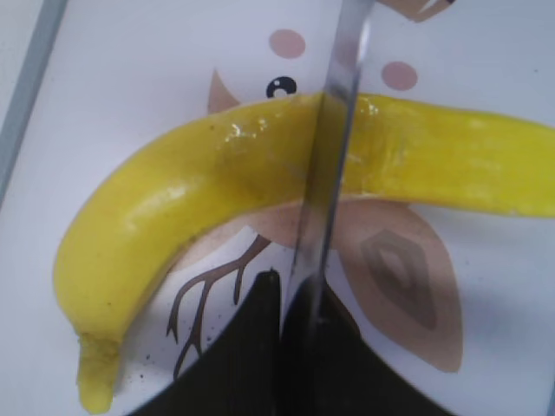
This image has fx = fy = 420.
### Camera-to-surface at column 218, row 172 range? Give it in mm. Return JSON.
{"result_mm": 116}

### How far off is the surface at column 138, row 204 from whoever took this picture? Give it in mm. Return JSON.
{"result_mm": 114}

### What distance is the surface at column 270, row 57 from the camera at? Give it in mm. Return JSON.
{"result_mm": 147}

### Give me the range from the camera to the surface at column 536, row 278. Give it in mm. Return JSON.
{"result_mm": 153}

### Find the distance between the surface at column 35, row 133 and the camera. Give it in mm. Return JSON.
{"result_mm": 142}

